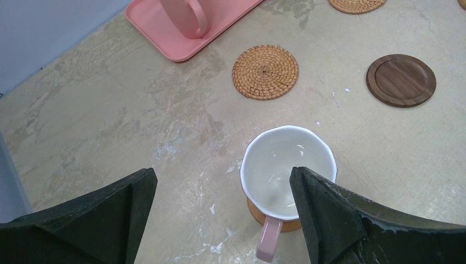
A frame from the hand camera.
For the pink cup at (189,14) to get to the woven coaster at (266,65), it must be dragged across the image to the right.
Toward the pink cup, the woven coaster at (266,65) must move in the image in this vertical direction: up.
